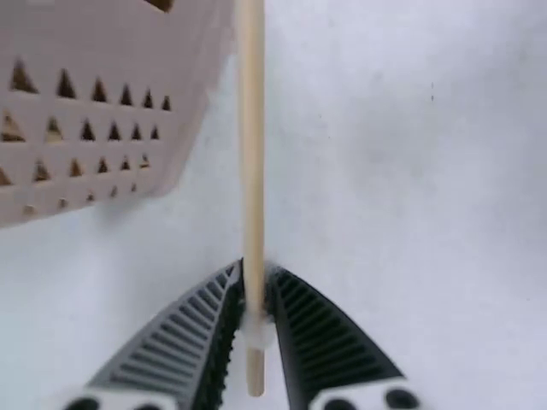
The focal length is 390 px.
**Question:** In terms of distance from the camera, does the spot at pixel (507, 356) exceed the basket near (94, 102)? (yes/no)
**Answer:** yes

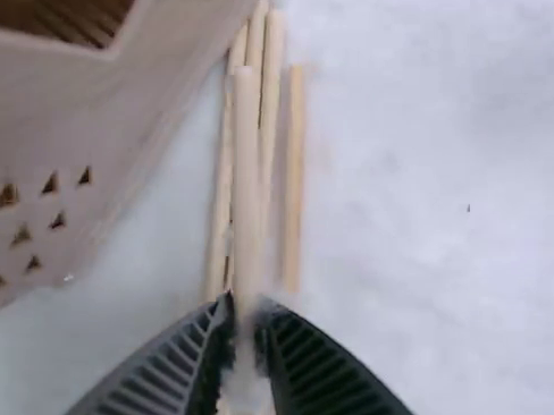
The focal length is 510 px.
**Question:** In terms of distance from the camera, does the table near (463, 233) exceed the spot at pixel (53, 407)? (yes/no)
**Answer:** no

